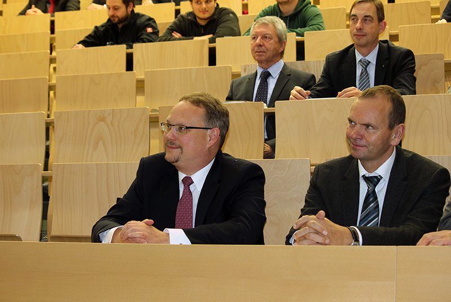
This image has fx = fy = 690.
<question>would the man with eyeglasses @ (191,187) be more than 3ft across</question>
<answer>No.</answer>
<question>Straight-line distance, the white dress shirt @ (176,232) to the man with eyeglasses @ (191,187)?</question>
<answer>Roughly 1ft in a straight line.</answer>
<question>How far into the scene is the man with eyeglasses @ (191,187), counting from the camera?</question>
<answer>About 8ft.</answer>
